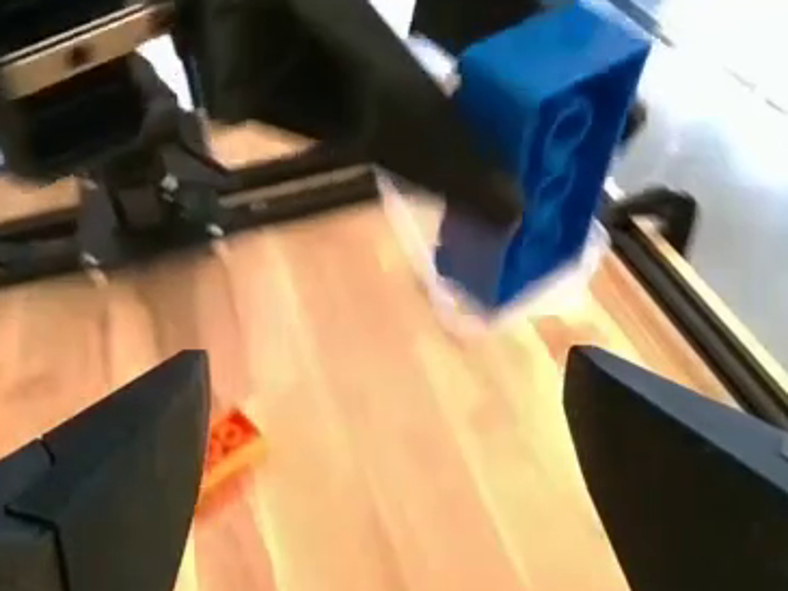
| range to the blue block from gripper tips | 7.5 cm. |
